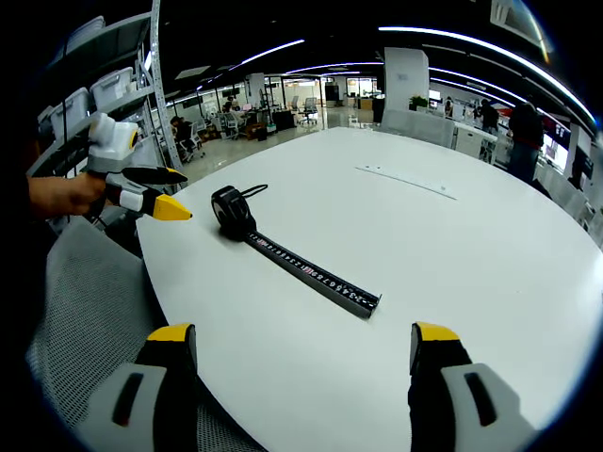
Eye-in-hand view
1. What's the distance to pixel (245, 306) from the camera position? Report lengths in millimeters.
237 mm
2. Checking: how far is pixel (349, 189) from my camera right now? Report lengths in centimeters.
44.6 cm
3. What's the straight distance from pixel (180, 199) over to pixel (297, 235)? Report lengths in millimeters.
422 mm
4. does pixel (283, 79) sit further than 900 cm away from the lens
nope
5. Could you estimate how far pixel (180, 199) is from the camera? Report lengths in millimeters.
519 mm
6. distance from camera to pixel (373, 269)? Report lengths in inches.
10.4 in
